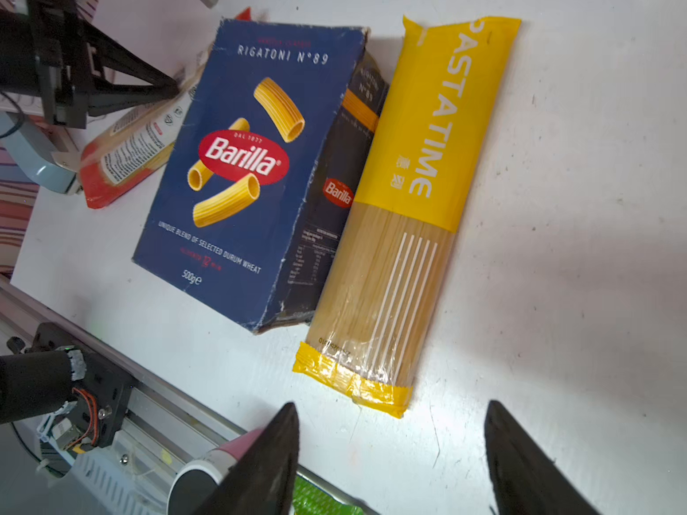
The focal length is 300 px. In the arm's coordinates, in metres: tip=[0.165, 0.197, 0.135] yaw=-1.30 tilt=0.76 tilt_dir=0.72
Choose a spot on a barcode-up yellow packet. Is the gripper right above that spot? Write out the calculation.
Barcode-up yellow packet: at (360, 351)
Going straight down, the gripper lands at: (450, 360)
Error right in the image ~ -0.056 m
Error up in the image ~ 0.006 m
Image right, in the arm's axes = (cos(yaw), sin(yaw)) = (cos(-1.30), sin(-1.30)) = (0.267, -0.964)
Image up, in the arm's axes = (-sin(yaw), cos(yaw)) = (0.964, 0.267)
Move = error right * image right + error up * image up = -0.056 * (0.267, -0.964) + 0.006 * (0.964, 0.267) = (-0.009, 0.056) m
Goal = tip + move = (0.165, 0.197) + (-0.009, 0.056) = (0.156, 0.253) m
Distance to move = sqrt((-0.009)**2 + 0.056**2) = 0.057 m
Lined up (within 0.02 m)? 0.057 >= 0.02, so no
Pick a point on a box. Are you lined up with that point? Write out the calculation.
Box: at (254, 198)
Going straight down, the gripper lands at: (450, 360)
Error right in the image ~ -0.116 m
Error up in the image ~ 0.103 m
Image right, in the arm's axes = (cos(yaw), sin(yaw)) = (cos(-1.30), sin(-1.30)) = (0.267, -0.964)
Image up, in the arm's axes = (-sin(yaw), cos(yaw)) = (0.964, 0.267)
Move = error right * image right + error up * image up = -0.116 * (0.267, -0.964) + 0.103 * (0.964, 0.267) = (0.068, 0.139) m
Goal = tip + move = (0.165, 0.197) + (0.068, 0.139) = (0.233, 0.336) m
Distance to move = sqrt(0.068**2 + 0.139**2) = 0.155 m
Lined up (within 0.02 m)? 0.155 >= 0.02, so no
